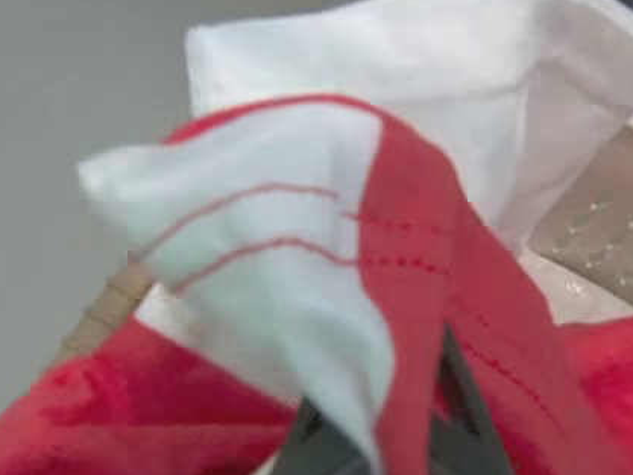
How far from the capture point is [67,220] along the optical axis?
283mm

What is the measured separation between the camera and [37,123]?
298 millimetres

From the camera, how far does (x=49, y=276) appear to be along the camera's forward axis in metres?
0.274

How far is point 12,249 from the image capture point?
277 millimetres

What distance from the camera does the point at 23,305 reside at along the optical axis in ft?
0.885

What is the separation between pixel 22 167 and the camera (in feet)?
0.952

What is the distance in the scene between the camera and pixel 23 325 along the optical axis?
0.267m
